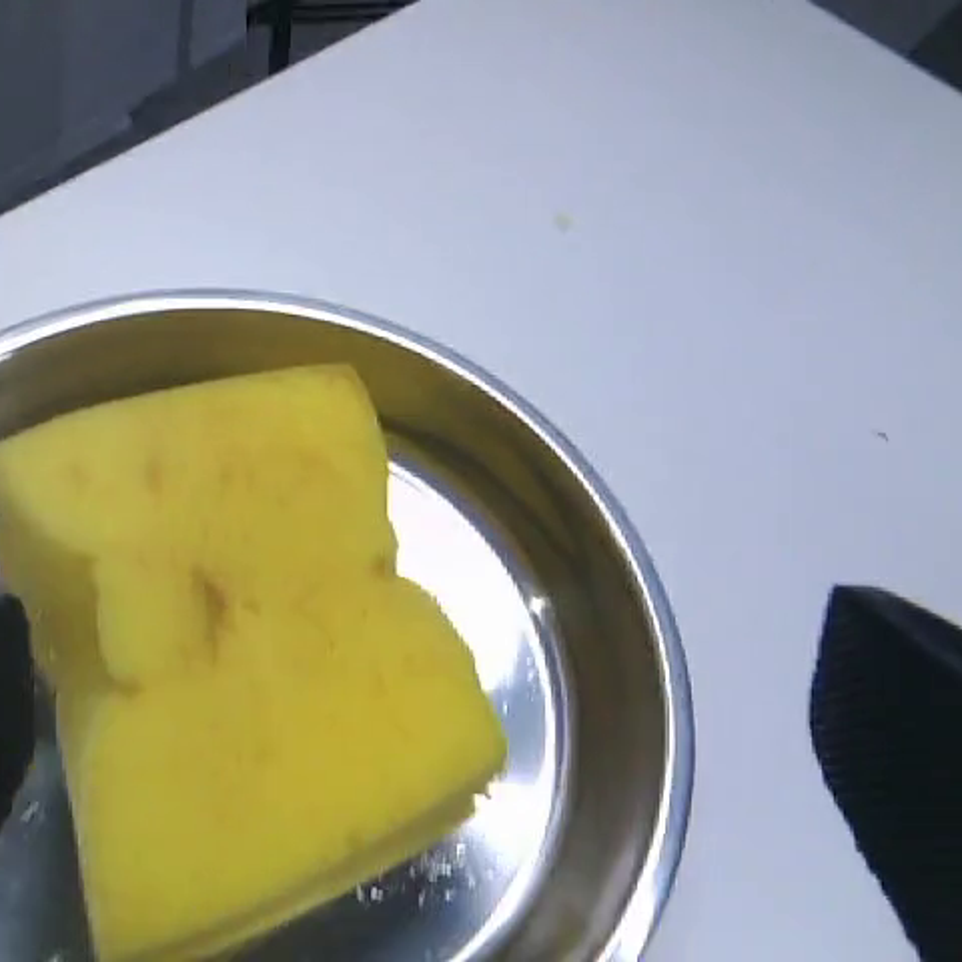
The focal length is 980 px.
The plate located at x=622, y=582 is located 0.182 m from the end effector's fingertips.
Relative to the jaws, the side-to-side position of the sponge located at x=243, y=642 is 0.041 m left.
In the gripper's forward direction, the gap from the tips to the sponge located at x=243, y=642 measures 0.094 m.
